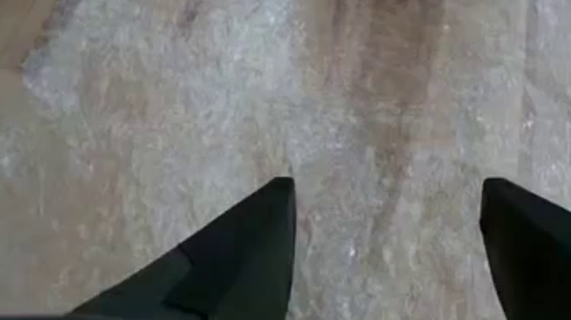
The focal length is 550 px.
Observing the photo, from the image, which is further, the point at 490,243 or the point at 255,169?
the point at 255,169

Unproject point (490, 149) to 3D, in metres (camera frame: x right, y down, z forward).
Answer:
(0.095, -0.005, 0.243)

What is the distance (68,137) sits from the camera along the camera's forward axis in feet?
0.76

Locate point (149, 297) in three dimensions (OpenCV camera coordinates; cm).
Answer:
(-1.5, 1.5, 6.4)

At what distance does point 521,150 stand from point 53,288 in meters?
0.20

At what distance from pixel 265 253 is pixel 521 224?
0.04m

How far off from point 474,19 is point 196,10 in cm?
14.1

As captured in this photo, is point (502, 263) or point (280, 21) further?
point (280, 21)

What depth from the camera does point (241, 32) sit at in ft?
0.84

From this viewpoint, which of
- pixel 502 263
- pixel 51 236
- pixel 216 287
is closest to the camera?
pixel 216 287

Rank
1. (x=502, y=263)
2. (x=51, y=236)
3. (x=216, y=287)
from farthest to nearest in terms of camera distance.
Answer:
(x=51, y=236)
(x=502, y=263)
(x=216, y=287)

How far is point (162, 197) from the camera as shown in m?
0.22

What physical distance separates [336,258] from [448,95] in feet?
0.32

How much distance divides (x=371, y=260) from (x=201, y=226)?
68 millimetres

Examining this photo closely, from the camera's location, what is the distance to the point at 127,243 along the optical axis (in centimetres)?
21.7

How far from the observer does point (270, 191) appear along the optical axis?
0.10 meters

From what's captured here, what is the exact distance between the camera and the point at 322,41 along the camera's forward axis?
0.850 ft

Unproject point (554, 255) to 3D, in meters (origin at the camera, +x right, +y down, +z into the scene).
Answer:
(0.038, 0.014, 0.075)

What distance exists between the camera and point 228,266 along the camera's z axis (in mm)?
71

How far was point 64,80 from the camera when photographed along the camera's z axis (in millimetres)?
240

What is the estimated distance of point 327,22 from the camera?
264mm

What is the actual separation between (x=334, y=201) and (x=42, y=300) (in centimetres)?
11.2
